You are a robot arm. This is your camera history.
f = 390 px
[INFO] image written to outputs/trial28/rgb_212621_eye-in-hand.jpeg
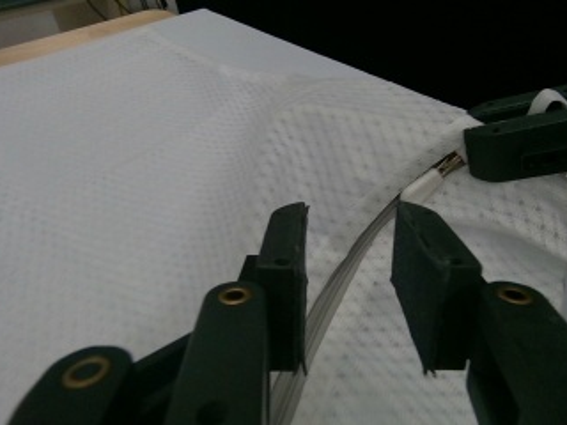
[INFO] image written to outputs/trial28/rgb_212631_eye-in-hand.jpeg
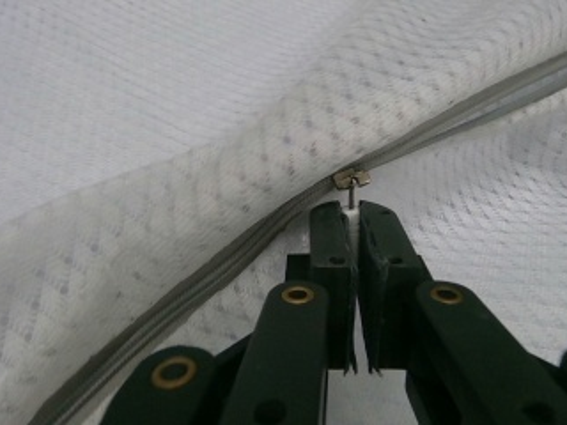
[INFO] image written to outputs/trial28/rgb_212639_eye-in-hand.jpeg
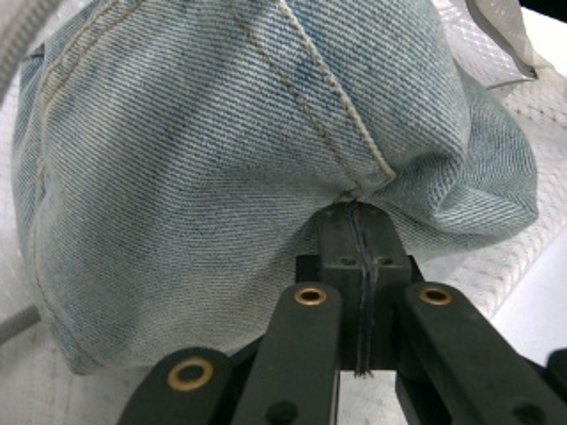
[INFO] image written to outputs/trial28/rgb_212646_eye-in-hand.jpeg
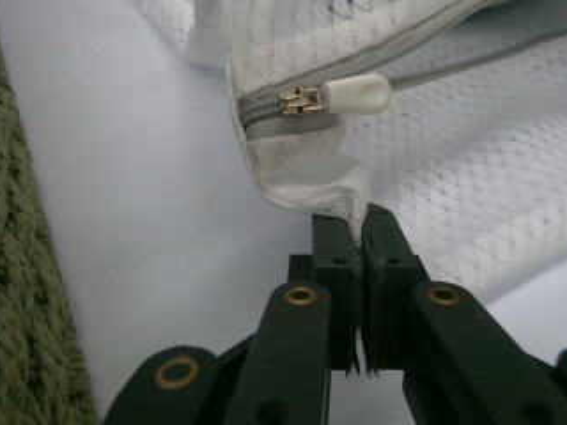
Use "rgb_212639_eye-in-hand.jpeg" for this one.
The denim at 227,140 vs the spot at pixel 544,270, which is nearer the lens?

The denim at 227,140

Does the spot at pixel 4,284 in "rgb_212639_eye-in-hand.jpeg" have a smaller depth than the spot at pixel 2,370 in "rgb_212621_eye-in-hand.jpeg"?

Yes

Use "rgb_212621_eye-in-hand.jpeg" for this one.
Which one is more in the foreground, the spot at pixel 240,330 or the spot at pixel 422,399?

The spot at pixel 240,330

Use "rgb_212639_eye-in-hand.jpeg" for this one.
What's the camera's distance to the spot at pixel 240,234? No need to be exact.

Around 9 cm

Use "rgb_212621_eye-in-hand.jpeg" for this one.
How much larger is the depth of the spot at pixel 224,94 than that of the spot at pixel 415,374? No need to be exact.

Around 17 cm

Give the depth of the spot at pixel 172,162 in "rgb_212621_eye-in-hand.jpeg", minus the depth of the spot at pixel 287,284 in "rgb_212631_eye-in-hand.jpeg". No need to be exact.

20 cm

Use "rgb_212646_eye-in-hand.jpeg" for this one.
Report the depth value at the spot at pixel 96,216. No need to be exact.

Around 15 cm

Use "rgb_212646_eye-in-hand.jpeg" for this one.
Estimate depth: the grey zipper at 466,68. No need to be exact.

Around 17 cm

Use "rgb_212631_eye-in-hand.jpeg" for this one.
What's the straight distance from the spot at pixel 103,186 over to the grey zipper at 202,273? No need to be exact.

Around 6 cm

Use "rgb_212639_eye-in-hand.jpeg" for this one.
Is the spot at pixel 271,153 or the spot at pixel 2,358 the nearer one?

The spot at pixel 271,153

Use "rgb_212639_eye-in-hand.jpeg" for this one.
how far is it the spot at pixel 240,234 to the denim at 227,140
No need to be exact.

Around 2 cm

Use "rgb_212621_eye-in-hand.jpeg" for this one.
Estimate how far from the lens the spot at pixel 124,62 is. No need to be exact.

Around 37 cm

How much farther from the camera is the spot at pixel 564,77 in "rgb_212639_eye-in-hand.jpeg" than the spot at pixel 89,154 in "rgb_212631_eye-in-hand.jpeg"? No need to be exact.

8 cm

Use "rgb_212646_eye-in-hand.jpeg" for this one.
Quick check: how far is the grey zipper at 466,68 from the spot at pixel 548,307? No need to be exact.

Around 11 cm

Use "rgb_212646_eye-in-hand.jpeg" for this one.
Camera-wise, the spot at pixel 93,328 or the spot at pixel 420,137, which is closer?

The spot at pixel 93,328

